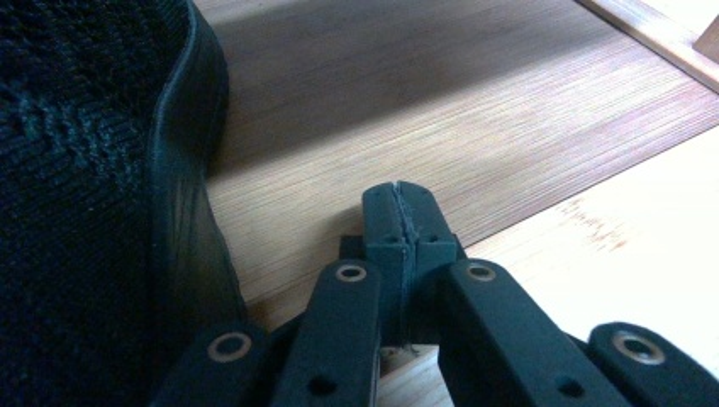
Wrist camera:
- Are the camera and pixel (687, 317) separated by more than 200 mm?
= nope
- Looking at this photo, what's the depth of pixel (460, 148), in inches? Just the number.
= 5.3
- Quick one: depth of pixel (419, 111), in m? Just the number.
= 0.144
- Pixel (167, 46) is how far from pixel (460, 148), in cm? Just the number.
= 10.2
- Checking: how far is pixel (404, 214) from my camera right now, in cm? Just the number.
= 8.5
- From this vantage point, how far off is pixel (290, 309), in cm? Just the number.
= 10.4
